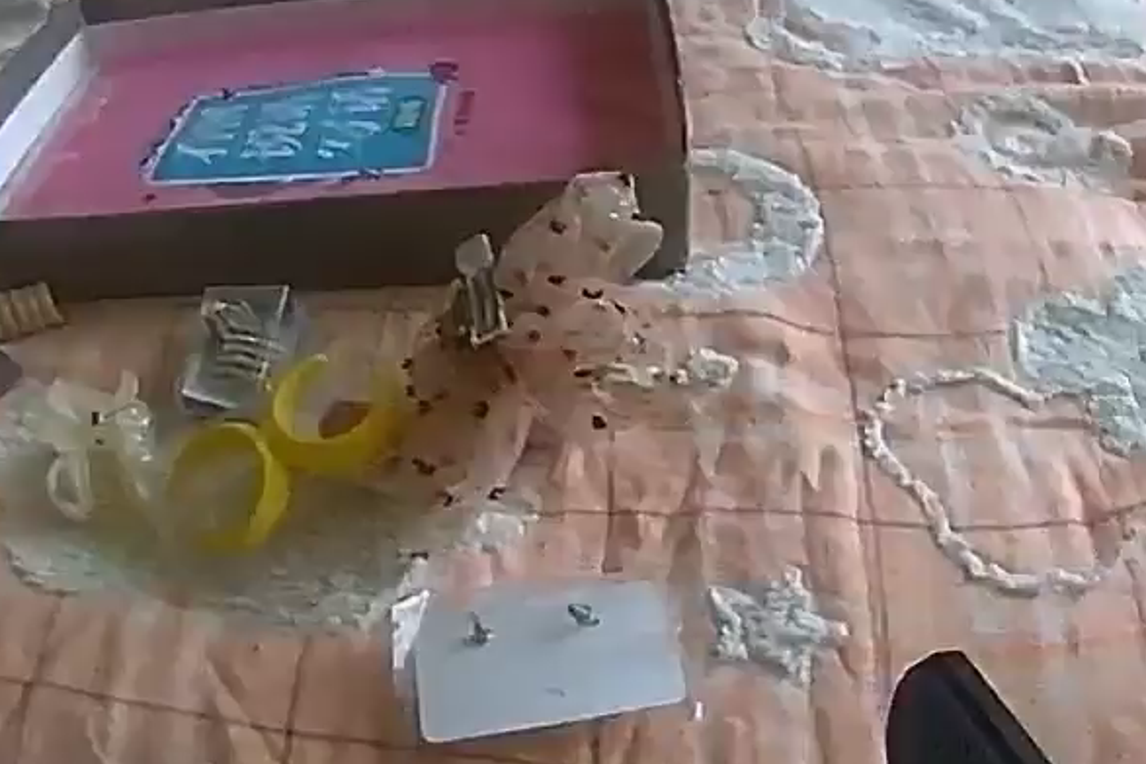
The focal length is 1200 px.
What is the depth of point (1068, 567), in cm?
28.5
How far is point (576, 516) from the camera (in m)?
0.333
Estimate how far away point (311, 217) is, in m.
0.404
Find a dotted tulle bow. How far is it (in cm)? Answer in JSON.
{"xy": [551, 321], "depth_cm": 31.1}
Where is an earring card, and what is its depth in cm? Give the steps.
Position in the image: (551, 663)
Edges: (410, 676), (677, 632)
Size in pixels = √((677 - 410)² + (676 - 632)²) = 271 px
Physical size ≈ 6.7 cm
Depth = focal length · physical size / size in pixels = 1200 · 6.7 / 271 = 29.7 cm
